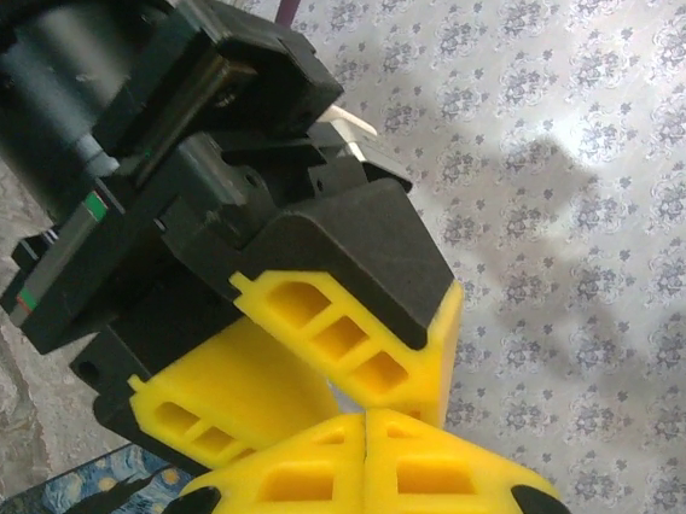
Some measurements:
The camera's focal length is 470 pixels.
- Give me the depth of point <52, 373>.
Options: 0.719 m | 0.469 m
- 0.469 m
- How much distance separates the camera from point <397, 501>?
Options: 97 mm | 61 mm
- 61 mm
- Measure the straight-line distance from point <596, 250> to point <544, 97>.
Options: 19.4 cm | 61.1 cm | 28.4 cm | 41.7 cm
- 19.4 cm
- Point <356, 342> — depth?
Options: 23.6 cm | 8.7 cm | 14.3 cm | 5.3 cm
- 8.7 cm
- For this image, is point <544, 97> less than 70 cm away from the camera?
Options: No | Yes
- Yes
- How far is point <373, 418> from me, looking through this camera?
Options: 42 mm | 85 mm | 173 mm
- 85 mm
